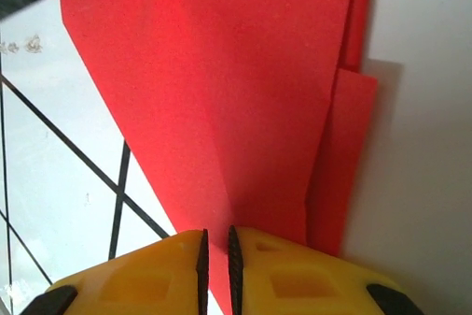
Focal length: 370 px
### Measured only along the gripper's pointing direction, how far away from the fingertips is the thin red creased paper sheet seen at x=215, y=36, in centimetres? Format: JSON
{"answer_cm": 1.5}

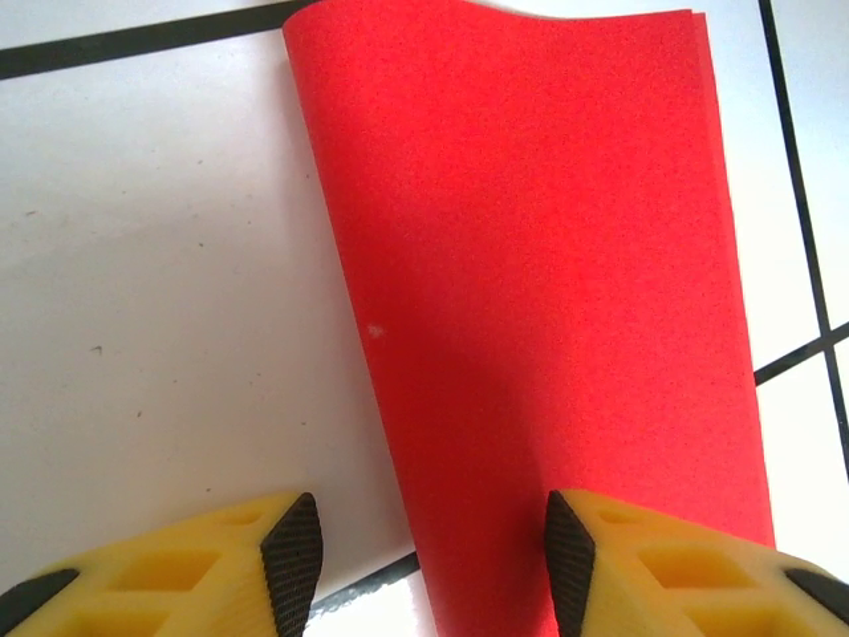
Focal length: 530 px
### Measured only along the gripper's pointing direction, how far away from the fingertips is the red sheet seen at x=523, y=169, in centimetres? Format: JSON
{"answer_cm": 2.9}

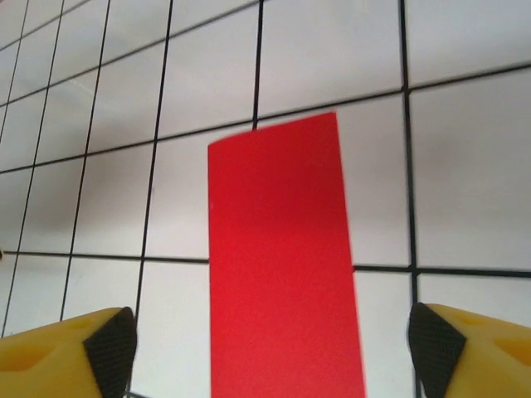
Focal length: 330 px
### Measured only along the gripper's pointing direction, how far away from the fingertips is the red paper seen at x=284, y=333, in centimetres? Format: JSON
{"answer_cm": 7.1}

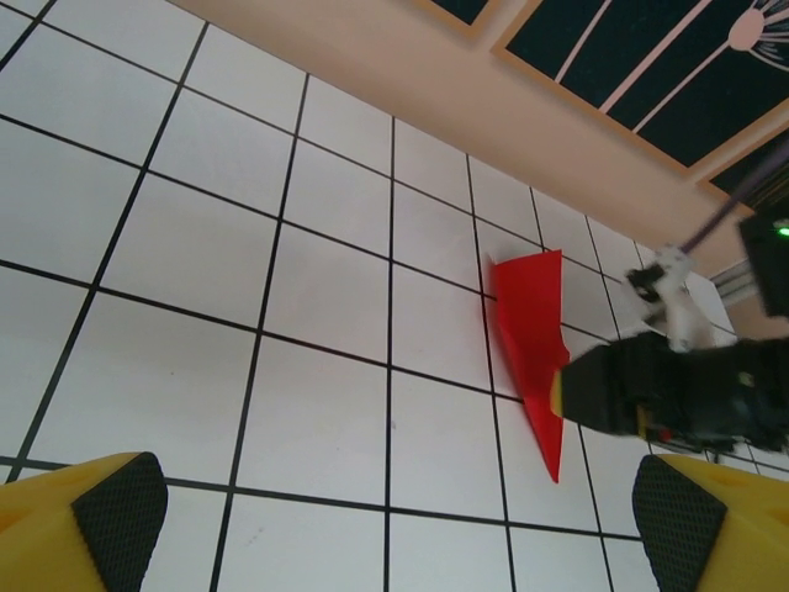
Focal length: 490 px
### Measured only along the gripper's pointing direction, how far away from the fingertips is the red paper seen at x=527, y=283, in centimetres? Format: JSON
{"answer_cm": 35.3}

